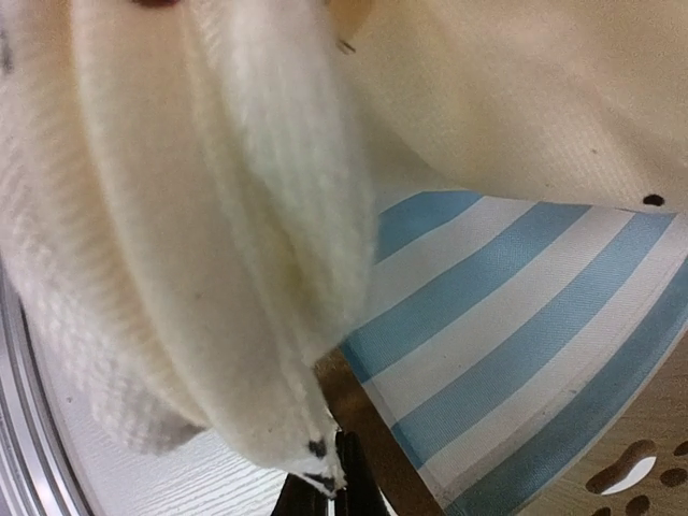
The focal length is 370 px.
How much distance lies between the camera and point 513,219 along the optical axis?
0.182m

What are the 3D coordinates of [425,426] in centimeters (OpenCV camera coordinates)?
(3.7, 7.0, 14.1)

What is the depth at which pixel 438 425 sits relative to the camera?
5.54 inches

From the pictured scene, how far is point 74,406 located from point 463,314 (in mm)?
283

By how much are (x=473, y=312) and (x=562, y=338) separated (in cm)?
4.7

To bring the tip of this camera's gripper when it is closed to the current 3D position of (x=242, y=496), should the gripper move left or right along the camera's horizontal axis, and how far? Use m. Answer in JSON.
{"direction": "left", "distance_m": 0.060}

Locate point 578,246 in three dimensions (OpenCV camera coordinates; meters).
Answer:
(0.130, -0.006, 0.170)

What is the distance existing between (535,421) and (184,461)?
0.700 feet

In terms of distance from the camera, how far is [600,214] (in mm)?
176

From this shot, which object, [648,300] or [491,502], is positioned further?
[648,300]

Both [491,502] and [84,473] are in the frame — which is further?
[84,473]

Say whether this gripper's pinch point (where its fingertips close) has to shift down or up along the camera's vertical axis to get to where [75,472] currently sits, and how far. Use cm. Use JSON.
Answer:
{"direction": "down", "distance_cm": 11.4}

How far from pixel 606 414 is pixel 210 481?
0.763 ft

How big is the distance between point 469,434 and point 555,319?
69 mm

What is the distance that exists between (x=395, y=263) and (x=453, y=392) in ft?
0.220

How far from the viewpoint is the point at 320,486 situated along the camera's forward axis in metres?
0.070

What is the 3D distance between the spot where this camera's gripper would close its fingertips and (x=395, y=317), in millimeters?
82

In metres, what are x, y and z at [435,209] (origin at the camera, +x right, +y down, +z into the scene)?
(0.053, -0.026, 0.191)

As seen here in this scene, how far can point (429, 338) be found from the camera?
16.0cm

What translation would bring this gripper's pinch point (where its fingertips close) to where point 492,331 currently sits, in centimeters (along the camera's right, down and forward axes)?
(7.2, -1.9, 6.4)

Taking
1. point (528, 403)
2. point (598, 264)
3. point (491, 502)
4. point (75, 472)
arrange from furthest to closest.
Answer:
point (75, 472) > point (598, 264) > point (528, 403) > point (491, 502)

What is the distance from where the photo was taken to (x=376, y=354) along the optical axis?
0.158 m

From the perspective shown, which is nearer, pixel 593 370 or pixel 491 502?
pixel 491 502

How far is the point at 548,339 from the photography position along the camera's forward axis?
0.151 meters

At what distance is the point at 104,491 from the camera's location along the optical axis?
0.653 ft

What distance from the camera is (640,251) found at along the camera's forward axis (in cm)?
16.1

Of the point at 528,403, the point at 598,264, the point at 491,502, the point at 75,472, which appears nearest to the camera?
the point at 491,502
